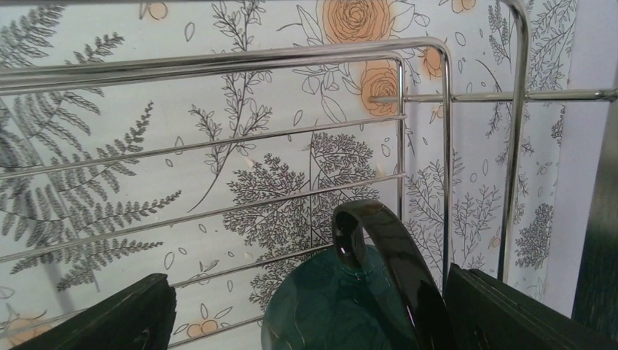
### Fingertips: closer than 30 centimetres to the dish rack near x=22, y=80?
Yes

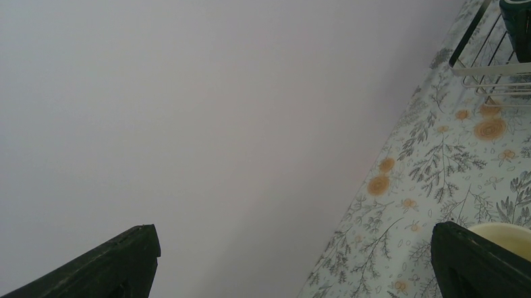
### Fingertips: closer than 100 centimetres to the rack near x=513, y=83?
Yes

